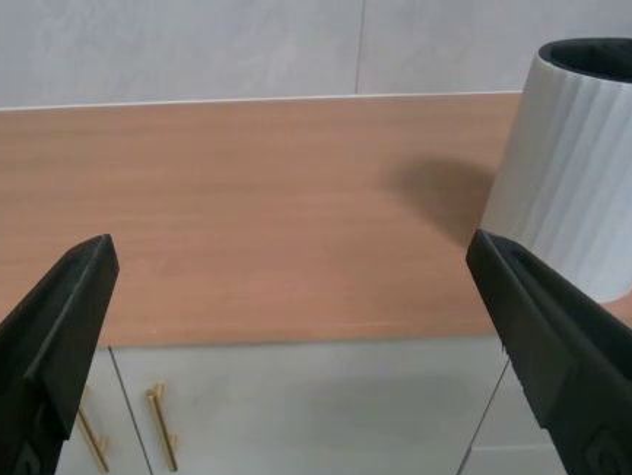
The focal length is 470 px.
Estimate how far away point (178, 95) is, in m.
0.831
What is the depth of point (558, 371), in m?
0.091
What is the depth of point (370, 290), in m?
0.416
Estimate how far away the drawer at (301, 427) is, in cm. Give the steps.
Physical size ≈ 36.2 cm
Opposite edges: (140, 433), (477, 422)
Size in pixels = √((477 − 140)² + (433 − 422)²) = 337 px
Depth = focal length × physical size ÷ size in pixels = 470 × 36.2 ÷ 337 = 50.5 cm
